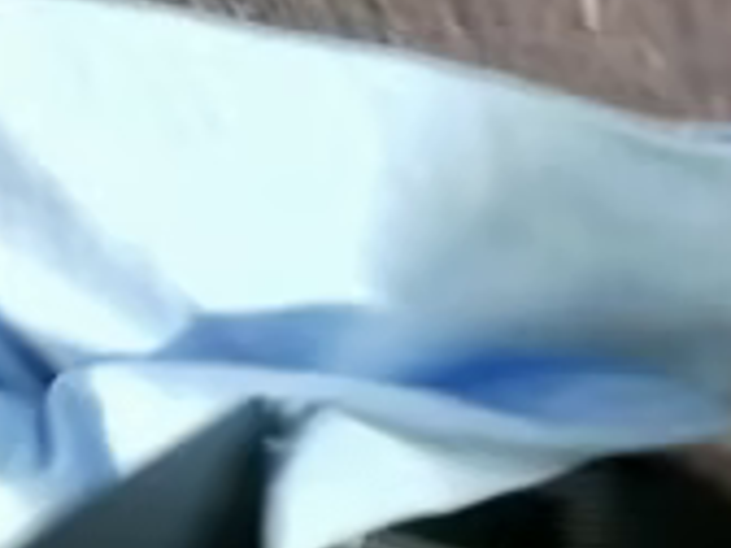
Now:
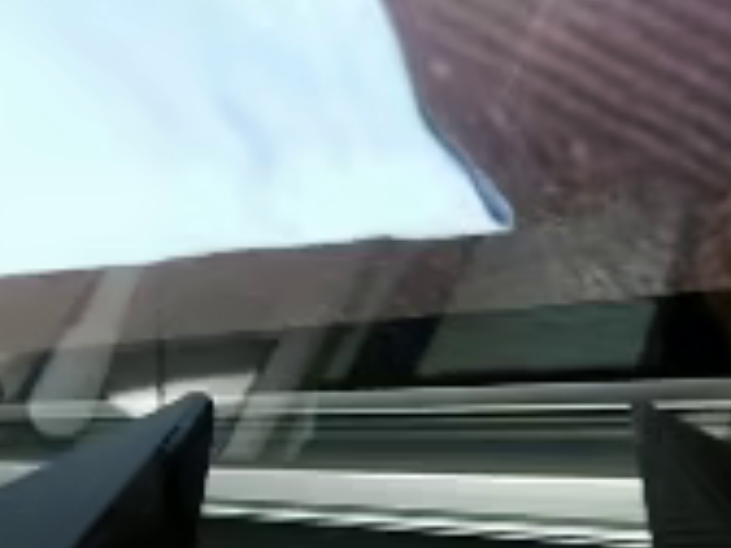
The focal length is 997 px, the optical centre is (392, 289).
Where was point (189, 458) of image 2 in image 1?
on the gripper
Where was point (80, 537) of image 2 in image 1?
on the gripper
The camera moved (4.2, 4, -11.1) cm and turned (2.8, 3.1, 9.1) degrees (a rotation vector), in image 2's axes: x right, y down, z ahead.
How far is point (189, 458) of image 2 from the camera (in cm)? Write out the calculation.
Same point in image 1: it moves with the camera, so can't triangulate
Estimated depth ≈ 15.5 cm
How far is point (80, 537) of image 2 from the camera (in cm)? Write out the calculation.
Same point in image 1: it moves with the camera, so can't triangulate
Estimated depth ≈ 12.0 cm
